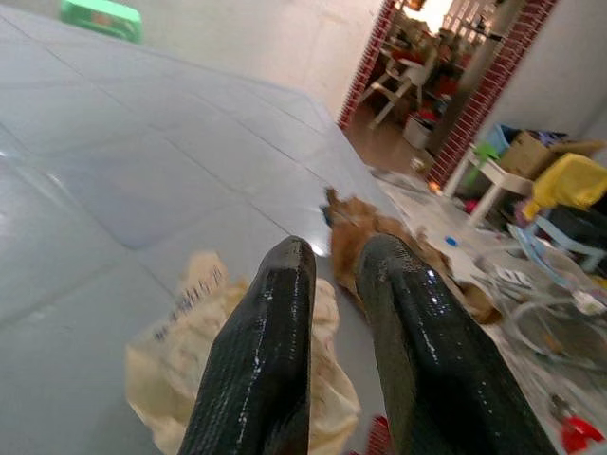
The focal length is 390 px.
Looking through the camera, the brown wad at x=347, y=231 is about 0.253 m away.
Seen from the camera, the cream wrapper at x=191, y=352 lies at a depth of 0.136 m.
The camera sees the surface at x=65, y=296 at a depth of 0.184 m.
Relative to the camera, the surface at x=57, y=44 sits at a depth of 0.489 m.
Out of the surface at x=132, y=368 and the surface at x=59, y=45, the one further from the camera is the surface at x=59, y=45.
